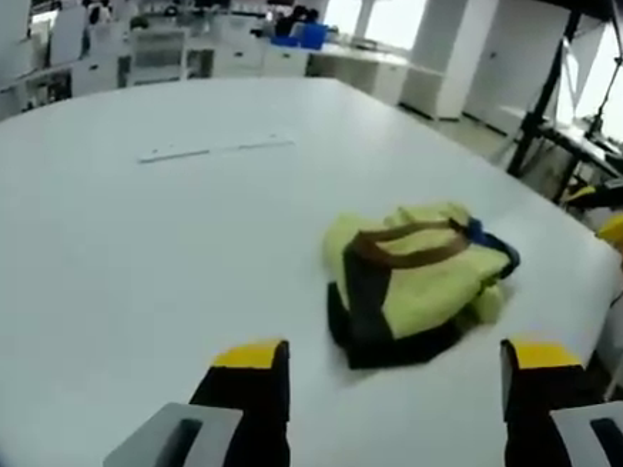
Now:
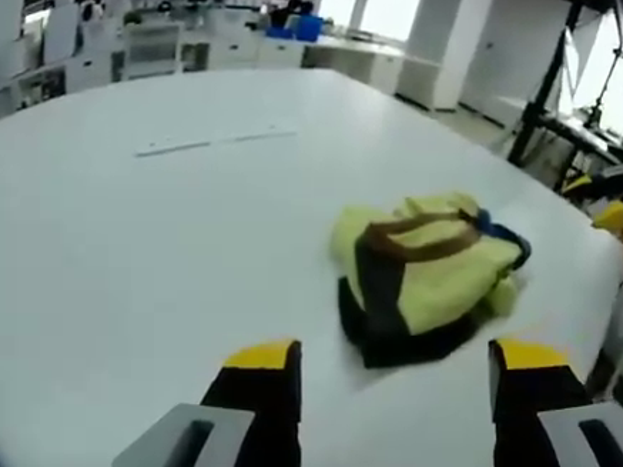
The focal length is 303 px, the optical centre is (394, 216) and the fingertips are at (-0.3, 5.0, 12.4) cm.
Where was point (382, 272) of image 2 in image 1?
[369, 278]
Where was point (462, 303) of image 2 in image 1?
[447, 309]
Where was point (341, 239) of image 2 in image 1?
[331, 246]
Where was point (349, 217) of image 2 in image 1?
[342, 225]
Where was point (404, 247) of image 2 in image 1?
[391, 255]
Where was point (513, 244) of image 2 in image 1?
[502, 254]
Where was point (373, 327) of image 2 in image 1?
[357, 330]
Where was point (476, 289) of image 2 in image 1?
[461, 296]
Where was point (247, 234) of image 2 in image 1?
[243, 240]
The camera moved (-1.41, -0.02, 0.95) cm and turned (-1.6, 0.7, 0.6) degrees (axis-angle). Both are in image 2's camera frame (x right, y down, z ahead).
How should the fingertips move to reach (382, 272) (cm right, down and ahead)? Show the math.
Same point in image 1: (369, 278)
Lens distortion: small
With the camera's turn undone = (369, 278) rotated by (1.6, -0.7, -0.6) degrees = (366, 270)
Parallax in x = 366 - 382 = -16 px
Pixels from centre = 366 - 394 = -28 px
Depth = (focal length · move right - pixels from centre · move ahead) / parallax = (303 · (-1.41) - (-28) · 0.95) / (-16) = (-427.23 - (-26.6)) / (-16) = -400.63 / (-16) = 25.0 cm
Right of the camera = (x - centre x) · depth / focal length = (382 - 394) · 25.0 / 303 = -1.0 cm
Down from the camera = (y - centre y) · depth / focal length = (272 - 216) · 25.0 / 303 = 4.6 cm
From the fingertips = (right, down, depth) - fingertips = (-1.0, 4.6, 25.0) - (-0.3, 5.0, 12.4) = (-0.7, -0.4, 12.6) cm
Between the fingers? no
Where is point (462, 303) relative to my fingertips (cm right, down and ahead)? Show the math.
Same point in image 1: (447, 309)
Lens distortion: too large to triangulate
Depth by eye ≈ 24.0 cm
Right of the camera ≈ 5.7 cm
Down from the camera ≈ 7.2 cm
From the fingertips = (right, down, depth) - fingertips = (5.7, 7.2, 24.0) - (-0.3, 5.0, 12.4) = (6.0, 2.2, 11.6) cm
Between the fingers? no
